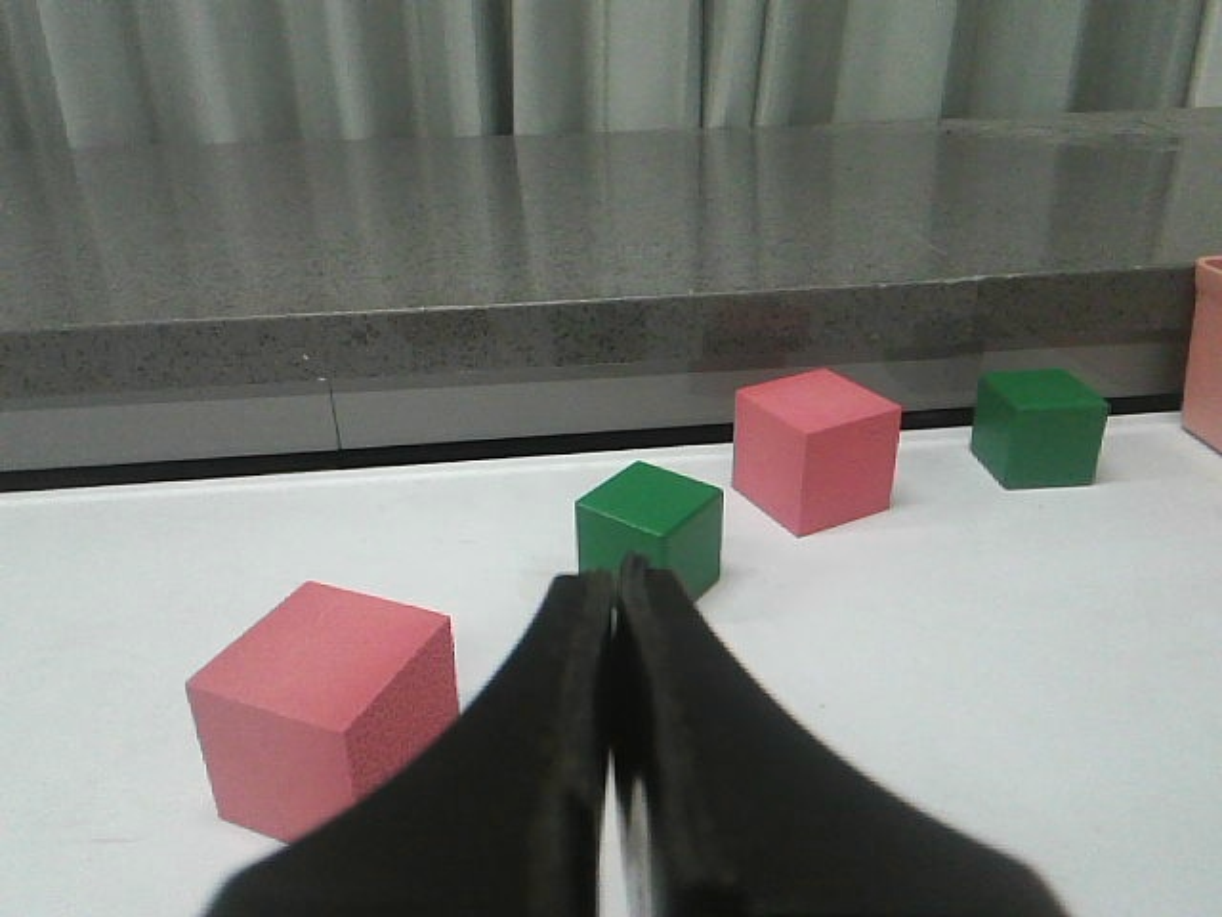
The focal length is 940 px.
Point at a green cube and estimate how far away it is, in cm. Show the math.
Position in the image: (1037, 430)
Endpoints: (1039, 371), (1039, 486)
Span in pixels = 486 − 371 = 115 px
Actual span ≈ 6.3 cm
Distance = focal length × actual span ÷ span in pixels = 940 × 6.3 ÷ 115 = 51.5 cm
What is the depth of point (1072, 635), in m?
0.398
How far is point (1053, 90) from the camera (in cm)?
103.0
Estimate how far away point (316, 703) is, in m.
0.289
